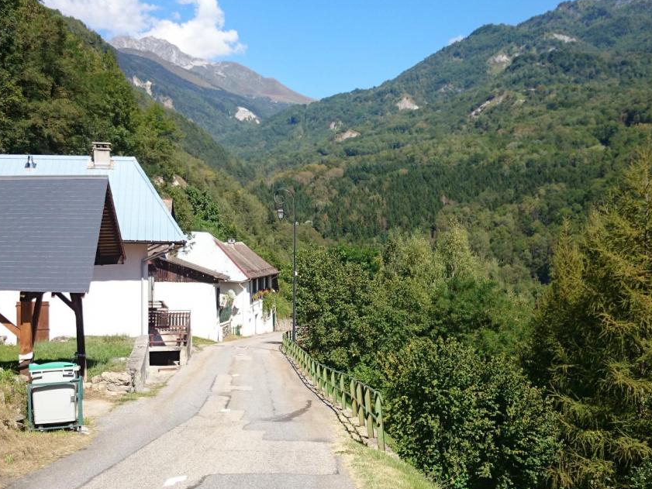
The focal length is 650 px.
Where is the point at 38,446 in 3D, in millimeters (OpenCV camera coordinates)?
(-4318, 3038, 9649)

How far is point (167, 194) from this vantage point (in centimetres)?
5278

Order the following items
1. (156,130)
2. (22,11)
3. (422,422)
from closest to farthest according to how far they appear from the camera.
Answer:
(422,422), (22,11), (156,130)

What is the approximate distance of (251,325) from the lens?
50.0 m

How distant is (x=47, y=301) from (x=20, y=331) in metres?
12.9

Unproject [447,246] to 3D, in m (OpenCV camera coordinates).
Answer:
(12.70, 0.26, 68.30)

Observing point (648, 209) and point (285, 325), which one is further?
point (285, 325)

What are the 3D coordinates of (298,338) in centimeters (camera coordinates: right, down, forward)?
(-175, 604, 4180)

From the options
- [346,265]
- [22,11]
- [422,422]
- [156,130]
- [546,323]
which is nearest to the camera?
[422,422]

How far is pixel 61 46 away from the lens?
41846 millimetres

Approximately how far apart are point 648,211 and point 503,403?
7710 mm

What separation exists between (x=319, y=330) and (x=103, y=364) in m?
12.1

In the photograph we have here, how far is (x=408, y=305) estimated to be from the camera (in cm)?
3452

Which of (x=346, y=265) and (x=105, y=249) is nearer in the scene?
(x=105, y=249)

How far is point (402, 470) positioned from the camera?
10508mm

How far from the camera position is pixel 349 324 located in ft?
91.0

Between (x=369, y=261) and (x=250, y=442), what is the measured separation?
159ft

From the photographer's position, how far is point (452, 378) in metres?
15.7

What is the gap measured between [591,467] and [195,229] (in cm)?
4380

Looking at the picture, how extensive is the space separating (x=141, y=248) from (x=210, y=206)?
40956 mm

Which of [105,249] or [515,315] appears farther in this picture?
[515,315]

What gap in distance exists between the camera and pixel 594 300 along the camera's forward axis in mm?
18953

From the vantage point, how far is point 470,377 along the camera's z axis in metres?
15.9
